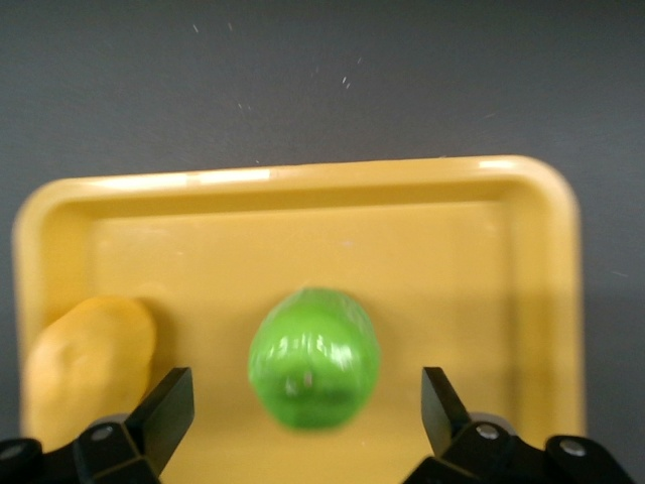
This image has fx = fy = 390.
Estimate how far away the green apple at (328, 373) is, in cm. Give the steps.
True span ≈ 7.0 cm
Edges: (269, 313), (362, 407)
Apparent span = √((362 − 269)² + (407 − 313)²) = 132 px
Depth = focal length × true span ÷ apparent span = 390 × 7.0 ÷ 132 = 20.7 cm
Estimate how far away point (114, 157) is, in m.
0.27
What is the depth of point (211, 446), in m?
0.27
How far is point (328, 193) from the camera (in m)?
0.23
